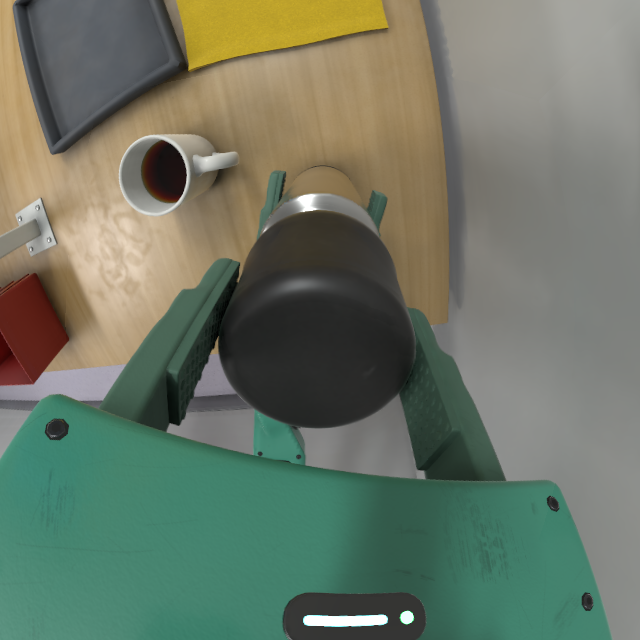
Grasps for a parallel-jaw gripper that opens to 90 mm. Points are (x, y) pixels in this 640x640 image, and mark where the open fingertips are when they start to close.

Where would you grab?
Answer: [[183, 206], [196, 129]]

